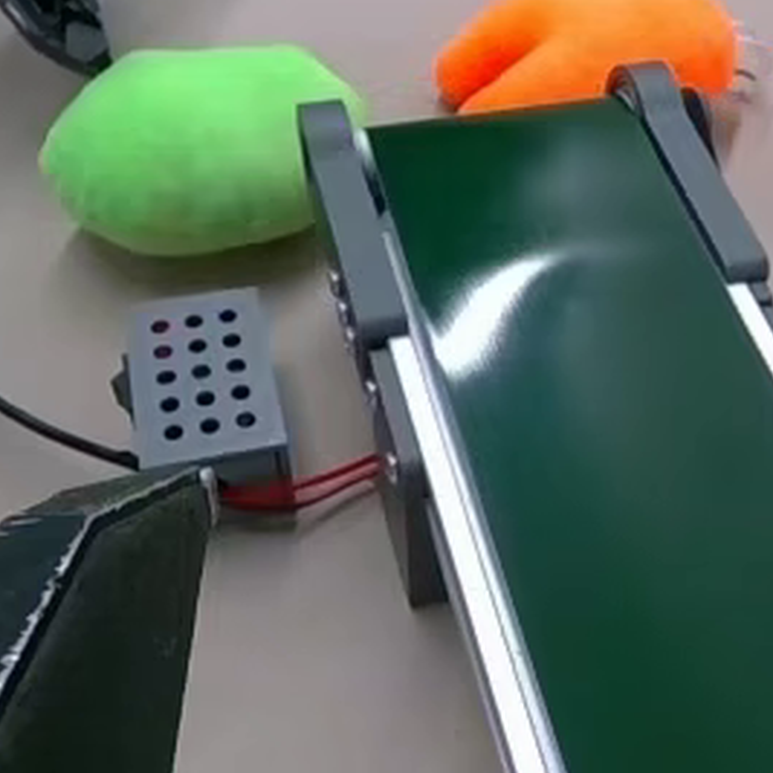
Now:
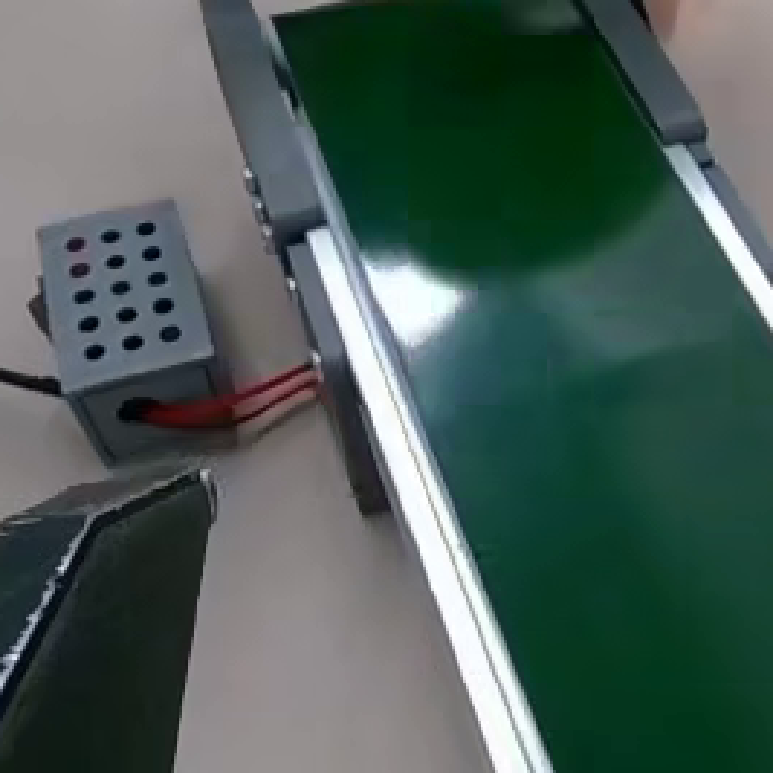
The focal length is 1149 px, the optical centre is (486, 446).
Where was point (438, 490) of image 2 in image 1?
[501, 597]
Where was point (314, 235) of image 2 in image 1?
[395, 342]
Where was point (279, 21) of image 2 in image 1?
[372, 133]
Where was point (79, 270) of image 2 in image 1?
[162, 352]
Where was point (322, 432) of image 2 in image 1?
[379, 522]
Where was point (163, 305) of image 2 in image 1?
[240, 391]
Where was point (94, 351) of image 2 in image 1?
[172, 432]
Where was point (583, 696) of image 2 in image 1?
out of view
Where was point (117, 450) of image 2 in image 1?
hidden
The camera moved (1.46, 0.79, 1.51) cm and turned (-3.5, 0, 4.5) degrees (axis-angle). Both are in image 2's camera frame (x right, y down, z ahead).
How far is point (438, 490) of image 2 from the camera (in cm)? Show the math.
In image 1: (501, 597)
Lens distortion: small
Without the rotation = (501, 597) rotated by (3.5, 0, -4.5) degrees = (510, 525)
Parallax in x = 510 - 438 = 72 px
Pixels from centre = 510 - 486 = 24 px
Depth = (focal length * move right - pixels from centre * move ahead) / parallax = (1149 * 1.46 - 24 * 1.51) / 72 = (1677.54 - 36.24) / 72 = 1641.3 / 72 = 22.8 cm
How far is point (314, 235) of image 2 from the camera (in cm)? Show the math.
In image 1: (395, 342)
Lens distortion: small
Without the rotation = (395, 342) rotated by (3.5, 0, -4.5) degrees = (384, 278)
Parallax in x = 384 - 314 = 70 px
Pixels from centre = 384 - 486 = -102 px
Depth = (focal length * move right - pixels from centre * move ahead) / parallax = (1149 * 1.46 - (-102) * 1.51) / 70 = (1677.54 - (-154.02)) / 70 = 1831.56 / 70 = 26.2 cm
